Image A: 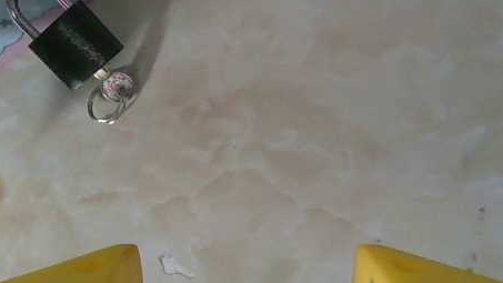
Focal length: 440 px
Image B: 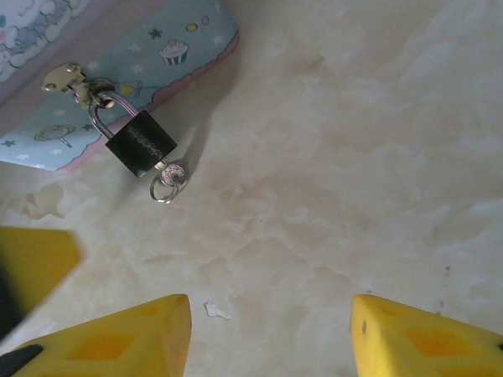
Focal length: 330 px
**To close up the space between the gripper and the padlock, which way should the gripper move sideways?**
left

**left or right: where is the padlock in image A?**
left

